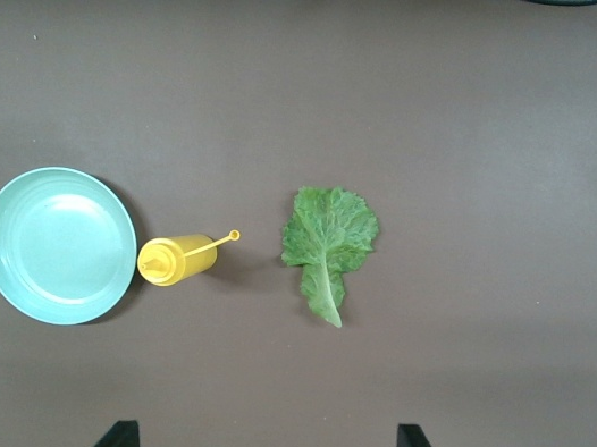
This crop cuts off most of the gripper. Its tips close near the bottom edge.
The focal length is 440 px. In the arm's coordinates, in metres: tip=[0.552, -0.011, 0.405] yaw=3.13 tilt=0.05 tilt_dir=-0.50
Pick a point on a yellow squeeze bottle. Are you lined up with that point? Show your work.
Yellow squeeze bottle: pixel (170, 260)
Going straight down, the gripper lands at: (303, 293)
Error right in the image ~ -0.122 m
Error up in the image ~ 0.051 m
Image right, in the arm's axes = (cos(yaw), sin(yaw)) = (cos(3.13), sin(3.13)) = (-1.000, 0.012)
Image up, in the arm's axes = (-sin(yaw), cos(yaw)) = (-0.012, -1.000)
Move = error right * image right + error up * image up = -0.122 * (-1.000, 0.012) + 0.051 * (-0.012, -1.000) = (0.121, -0.052) m
New position = tip + move = (0.552, -0.011) + (0.121, -0.052) = (0.673, -0.063) m
Distance to move = sqrt(0.121**2 + (-0.052)**2) = 0.132 m
Lined up (within 0.02 m)? 0.132 >= 0.02, so no
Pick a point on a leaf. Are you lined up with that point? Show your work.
Leaf: pixel (333, 227)
Going straight down, the gripper lands at: (303, 293)
Error right in the image ~ 0.037 m
Error up in the image ~ 0.081 m
Image right, in the arm's axes = (cos(yaw), sin(yaw)) = (cos(3.13), sin(3.13)) = (-1.000, 0.012)
Image up, in the arm's axes = (-sin(yaw), cos(yaw)) = (-0.012, -1.000)
Move = error right * image right + error up * image up = 0.037 * (-1.000, 0.012) + 0.081 * (-0.012, -1.000) = (-0.038, -0.081) m
New position = tip + move = (0.552, -0.011) + (-0.038, -0.081) = (0.514, -0.092) m
Distance to move = sqrt((-0.038)**2 + (-0.081)**2) = 0.089 m
Lined up (within 0.02 m)? 0.089 >= 0.02, so no
